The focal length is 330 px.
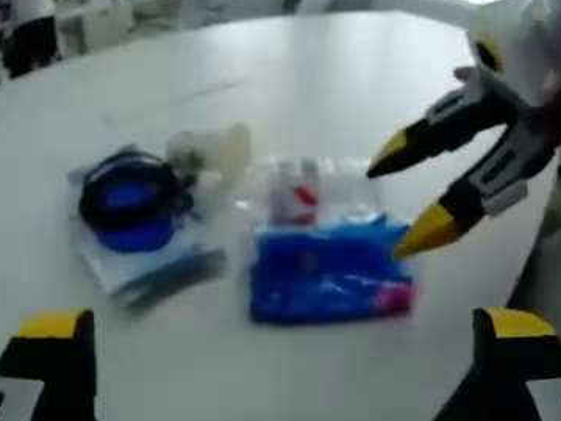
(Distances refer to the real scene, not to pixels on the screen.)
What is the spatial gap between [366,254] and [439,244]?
0.074m

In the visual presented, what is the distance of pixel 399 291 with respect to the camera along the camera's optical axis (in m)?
0.240

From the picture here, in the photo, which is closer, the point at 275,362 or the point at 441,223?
the point at 441,223

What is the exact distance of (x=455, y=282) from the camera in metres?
0.266

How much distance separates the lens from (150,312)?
0.241 metres

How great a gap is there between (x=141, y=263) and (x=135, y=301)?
36 millimetres

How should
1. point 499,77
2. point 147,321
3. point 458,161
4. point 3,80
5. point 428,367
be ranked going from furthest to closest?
1. point 3,80
2. point 458,161
3. point 147,321
4. point 428,367
5. point 499,77

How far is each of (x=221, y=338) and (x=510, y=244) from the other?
30.2 cm

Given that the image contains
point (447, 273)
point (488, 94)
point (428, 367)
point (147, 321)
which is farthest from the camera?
point (447, 273)

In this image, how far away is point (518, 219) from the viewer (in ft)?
1.067

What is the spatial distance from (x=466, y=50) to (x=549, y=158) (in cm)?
119.0

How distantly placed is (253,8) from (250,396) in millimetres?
2805

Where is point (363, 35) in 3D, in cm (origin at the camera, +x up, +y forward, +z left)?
(61.5, 103.6, -29.7)

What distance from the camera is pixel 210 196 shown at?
31.1cm

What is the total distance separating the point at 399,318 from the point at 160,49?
36.74 inches

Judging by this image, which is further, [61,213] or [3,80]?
[3,80]

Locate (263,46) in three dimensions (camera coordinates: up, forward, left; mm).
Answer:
(459, 852, 49)

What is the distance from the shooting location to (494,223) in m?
0.323

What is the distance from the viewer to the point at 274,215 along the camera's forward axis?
12.14 inches

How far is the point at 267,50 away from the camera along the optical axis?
80.9cm

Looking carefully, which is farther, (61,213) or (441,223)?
(61,213)

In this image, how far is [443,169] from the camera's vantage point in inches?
15.75

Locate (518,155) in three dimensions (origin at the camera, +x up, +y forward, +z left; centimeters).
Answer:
(2.9, 16.2, -14.5)
